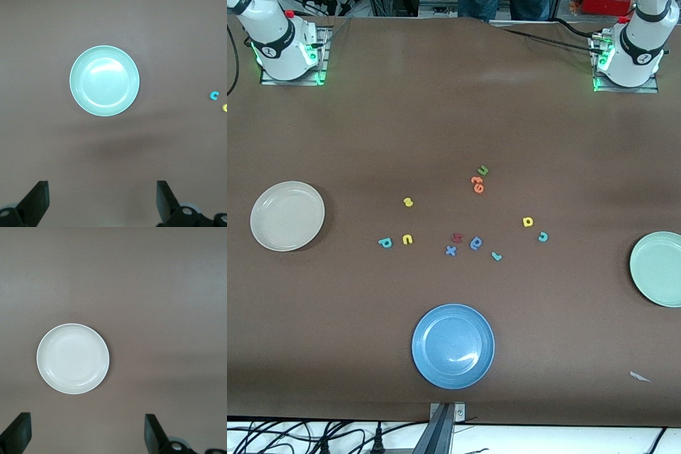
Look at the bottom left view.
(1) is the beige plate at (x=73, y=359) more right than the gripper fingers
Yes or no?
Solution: No
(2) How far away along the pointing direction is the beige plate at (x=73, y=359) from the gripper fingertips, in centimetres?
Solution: Roughly 38.5 centimetres
